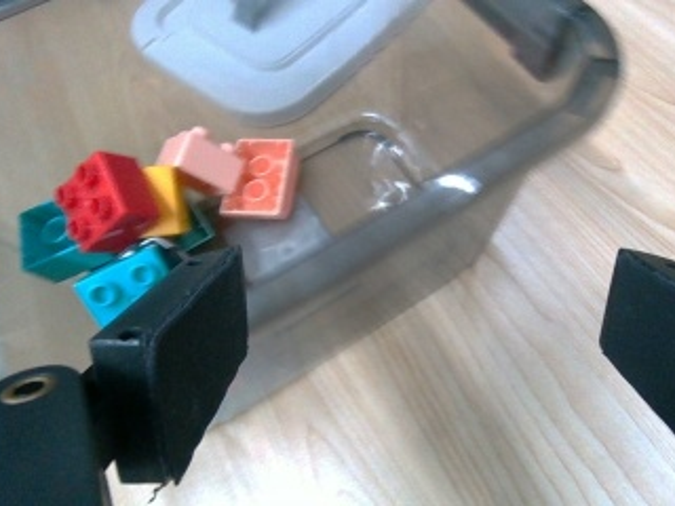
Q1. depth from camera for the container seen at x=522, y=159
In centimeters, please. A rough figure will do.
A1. about 12 cm

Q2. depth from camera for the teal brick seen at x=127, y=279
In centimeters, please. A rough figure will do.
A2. about 19 cm

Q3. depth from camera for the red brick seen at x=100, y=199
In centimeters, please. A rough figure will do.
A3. about 19 cm

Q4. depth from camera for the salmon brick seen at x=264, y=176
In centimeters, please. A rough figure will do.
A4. about 26 cm

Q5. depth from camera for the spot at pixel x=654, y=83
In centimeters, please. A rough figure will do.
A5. about 27 cm

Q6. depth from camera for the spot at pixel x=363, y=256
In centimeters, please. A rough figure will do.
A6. about 11 cm

